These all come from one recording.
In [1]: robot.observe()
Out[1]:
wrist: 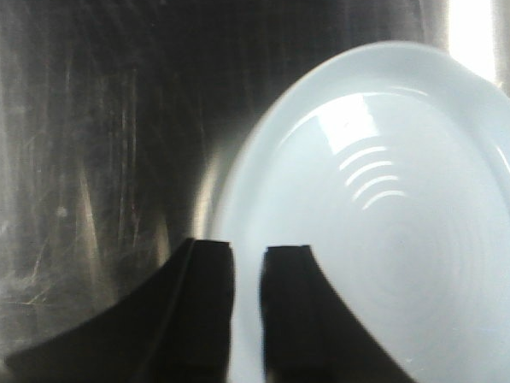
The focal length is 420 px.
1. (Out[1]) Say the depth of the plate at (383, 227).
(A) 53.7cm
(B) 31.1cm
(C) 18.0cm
(C)
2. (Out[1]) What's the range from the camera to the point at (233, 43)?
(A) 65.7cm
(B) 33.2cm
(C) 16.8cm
(C)
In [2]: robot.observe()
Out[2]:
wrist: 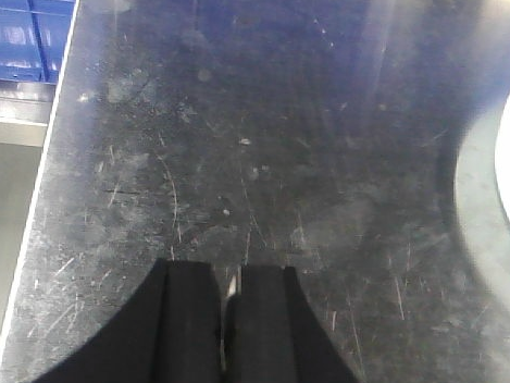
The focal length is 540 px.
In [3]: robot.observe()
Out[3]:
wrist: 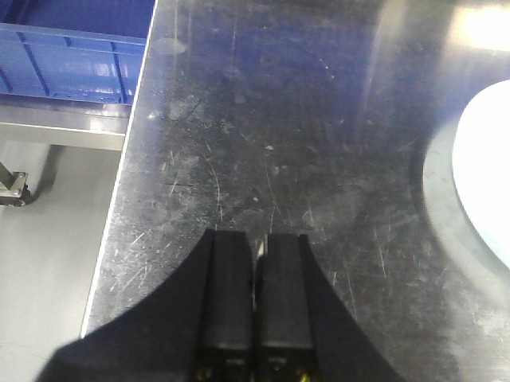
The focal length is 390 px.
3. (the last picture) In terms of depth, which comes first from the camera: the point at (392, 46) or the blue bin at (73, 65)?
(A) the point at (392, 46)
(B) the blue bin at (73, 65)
(A)
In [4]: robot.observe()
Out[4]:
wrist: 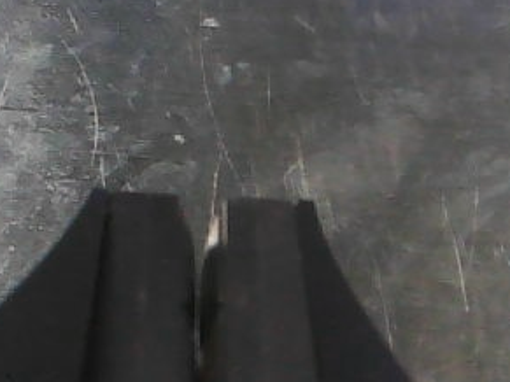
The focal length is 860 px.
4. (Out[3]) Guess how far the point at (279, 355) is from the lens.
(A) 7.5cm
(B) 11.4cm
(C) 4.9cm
(A)
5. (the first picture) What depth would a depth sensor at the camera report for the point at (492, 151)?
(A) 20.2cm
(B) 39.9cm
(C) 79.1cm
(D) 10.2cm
(A)
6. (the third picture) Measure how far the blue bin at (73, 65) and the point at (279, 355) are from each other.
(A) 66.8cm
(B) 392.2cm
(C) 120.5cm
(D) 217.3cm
(A)
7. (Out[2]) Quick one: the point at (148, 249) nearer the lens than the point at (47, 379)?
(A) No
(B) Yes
(A)
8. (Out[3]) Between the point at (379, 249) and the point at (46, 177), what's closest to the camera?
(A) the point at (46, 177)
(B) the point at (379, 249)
(B)
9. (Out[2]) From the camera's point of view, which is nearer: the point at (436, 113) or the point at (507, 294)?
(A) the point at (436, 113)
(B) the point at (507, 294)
(B)
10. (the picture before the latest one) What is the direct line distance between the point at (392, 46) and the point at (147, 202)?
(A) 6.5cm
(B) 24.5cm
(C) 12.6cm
(B)
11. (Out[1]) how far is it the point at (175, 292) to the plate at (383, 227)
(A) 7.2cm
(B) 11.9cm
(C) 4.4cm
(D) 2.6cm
(B)
